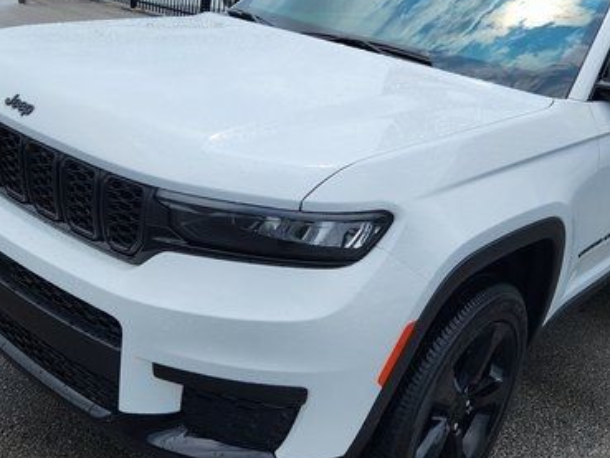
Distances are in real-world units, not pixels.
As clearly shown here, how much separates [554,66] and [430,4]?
0.61m

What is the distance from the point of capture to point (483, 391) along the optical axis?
2.42 metres

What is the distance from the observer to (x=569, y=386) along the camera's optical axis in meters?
3.37

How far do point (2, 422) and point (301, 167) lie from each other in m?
1.61

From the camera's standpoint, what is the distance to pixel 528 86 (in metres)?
2.51

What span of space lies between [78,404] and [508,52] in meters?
1.82

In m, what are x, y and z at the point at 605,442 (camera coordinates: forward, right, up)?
(2.99, 1.18, -0.84)

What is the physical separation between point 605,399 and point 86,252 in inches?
96.3

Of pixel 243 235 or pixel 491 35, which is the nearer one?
pixel 243 235

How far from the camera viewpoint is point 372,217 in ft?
5.66

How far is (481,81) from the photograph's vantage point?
250 centimetres

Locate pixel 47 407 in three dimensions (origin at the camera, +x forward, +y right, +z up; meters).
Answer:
(2.74, -0.92, -0.63)

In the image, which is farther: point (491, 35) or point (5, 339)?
point (491, 35)

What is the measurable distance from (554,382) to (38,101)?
8.20ft

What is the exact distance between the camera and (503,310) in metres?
2.28

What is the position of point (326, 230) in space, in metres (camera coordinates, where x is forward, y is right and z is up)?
(1.69, 0.05, 0.00)

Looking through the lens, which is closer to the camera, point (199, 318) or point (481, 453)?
point (199, 318)

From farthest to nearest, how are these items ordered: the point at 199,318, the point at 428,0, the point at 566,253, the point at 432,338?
1. the point at 428,0
2. the point at 566,253
3. the point at 432,338
4. the point at 199,318

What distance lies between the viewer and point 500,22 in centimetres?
277

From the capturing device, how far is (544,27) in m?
2.71

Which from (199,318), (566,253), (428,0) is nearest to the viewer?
(199,318)

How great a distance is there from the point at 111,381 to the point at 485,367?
1179mm

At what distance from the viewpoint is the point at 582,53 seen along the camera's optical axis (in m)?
2.60
